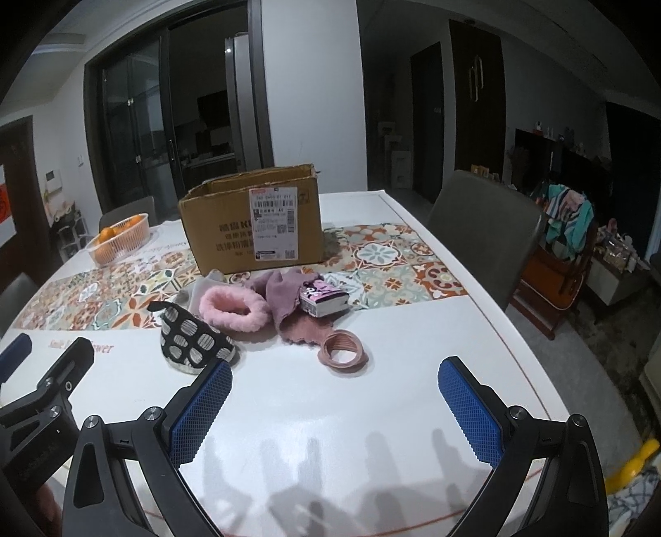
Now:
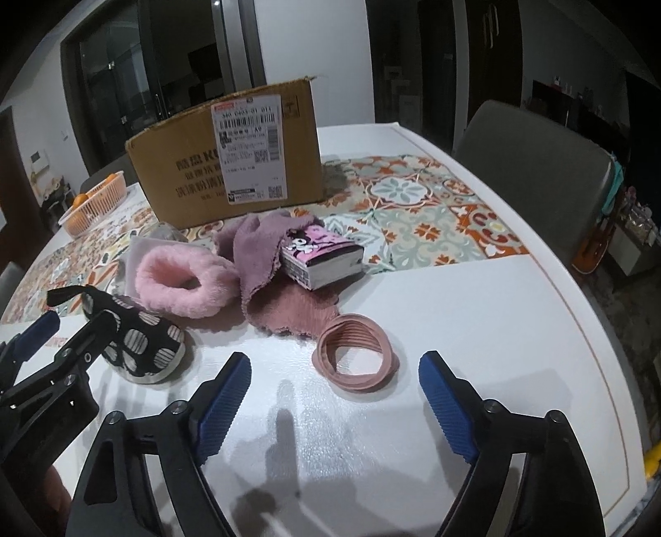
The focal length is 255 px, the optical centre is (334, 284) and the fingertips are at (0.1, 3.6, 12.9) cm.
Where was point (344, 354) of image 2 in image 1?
[336, 353]
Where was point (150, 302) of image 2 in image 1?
[213, 320]
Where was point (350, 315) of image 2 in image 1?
[340, 330]
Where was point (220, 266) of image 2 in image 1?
[263, 301]
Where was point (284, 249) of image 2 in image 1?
[301, 293]
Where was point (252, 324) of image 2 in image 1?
[281, 337]
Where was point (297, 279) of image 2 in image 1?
[309, 311]
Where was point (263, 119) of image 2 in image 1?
[285, 203]
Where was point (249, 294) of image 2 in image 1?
[281, 318]
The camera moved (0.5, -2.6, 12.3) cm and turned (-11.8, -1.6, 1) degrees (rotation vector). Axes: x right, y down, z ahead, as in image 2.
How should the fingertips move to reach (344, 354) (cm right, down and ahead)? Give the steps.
Match in image 1: (336, 353)
Lens distortion: small
Without the rotation = (336, 353) rotated by (11.8, 1.6, -1) degrees = (344, 299)
Disparity in y = 299 - 354 = -55 px
Pixels from centre = 299 - 284 = 15 px
Depth = (focal length · move down - pixels from centre · move ahead) / disparity = (255 · (-2.6) - 15 · 12.3) / (-55) = (-663 - 184.5) / (-55) = -847.5 / (-55) = 15.4 cm
Right of the camera = (x - centre x) · depth / focal length = (344 - 334) · 15.4 / 255 = 0.6 cm
Down from the camera = (y - centre y) · depth / focal length = (354 - 284) · 15.4 / 255 = 4.2 cm
From the fingertips = (right, down, depth) - fingertips = (0.6, 4.2, 15.4) - (0.1, 3.6, 12.9) = (0.5, 0.6, 2.5) cm
Is that point where the fingertips would close? no
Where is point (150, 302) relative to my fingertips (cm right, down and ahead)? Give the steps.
Match in image 1: (213, 320)
Lens distortion: too large to triangulate
Depth by eye ≈ 15.4 cm
Right of the camera ≈ -13.7 cm
Down from the camera ≈ 1.3 cm
From the fingertips = (right, down, depth) - fingertips = (-13.7, 1.3, 15.4) - (0.1, 3.6, 12.9) = (-13.8, -2.3, 2.5) cm
Is that point where the fingertips would close? no
